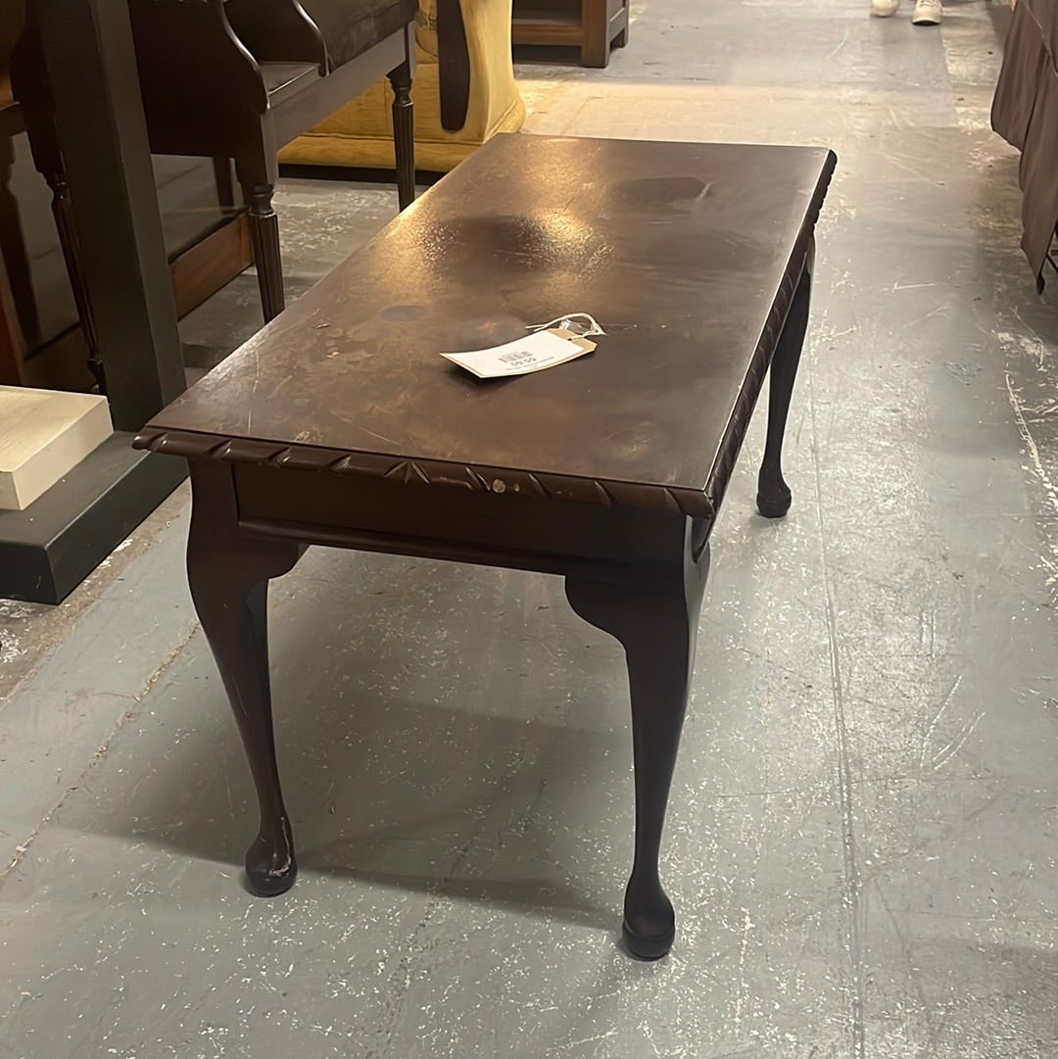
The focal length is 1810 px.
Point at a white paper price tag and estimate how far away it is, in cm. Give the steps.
Pixel: (523, 354)
Opposite edges: (443, 356), (593, 342)
Size in pixels = sqrt((593 - 443)^2 + (356 - 342)^2) = 151 px
Physical size ≈ 13.4 cm
Distance = focal length * physical size / size in pixels = 1810 * 13.4 / 151 = 160.6 cm
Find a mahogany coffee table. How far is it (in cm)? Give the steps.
Pixel: (518, 441)
Opposite edges: (225, 682), (810, 148)
Size in pixels = sqrt((810 - 225)^2 + (682 - 148)^2) = 792 px
Physical size ≈ 69.2 cm
Distance = focal length * physical size / size in pixels = 1810 * 69.2 / 792 = 158.1 cm
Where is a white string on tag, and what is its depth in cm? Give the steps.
Pixel: (572, 325)
Opposite edges: (529, 324), (604, 331)
Size in pixels = sqrt((604 - 529)^2 + (331 - 324)^2) = 75 px
Physical size ≈ 7.1 cm
Distance = focal length * physical size / size in pixels = 1810 * 7.1 / 75 = 171.3 cm
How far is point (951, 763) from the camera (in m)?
1.874
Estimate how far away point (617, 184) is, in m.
2.040
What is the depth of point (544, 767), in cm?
187.8
